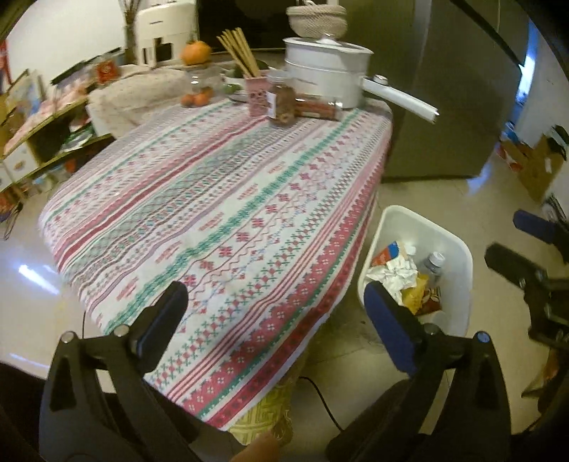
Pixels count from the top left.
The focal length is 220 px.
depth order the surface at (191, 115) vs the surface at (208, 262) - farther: the surface at (191, 115)
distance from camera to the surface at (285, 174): 34 centimetres
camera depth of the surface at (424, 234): 36 centimetres
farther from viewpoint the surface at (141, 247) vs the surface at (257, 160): the surface at (257, 160)
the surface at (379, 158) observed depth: 38 centimetres
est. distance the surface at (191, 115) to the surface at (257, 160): 28 centimetres
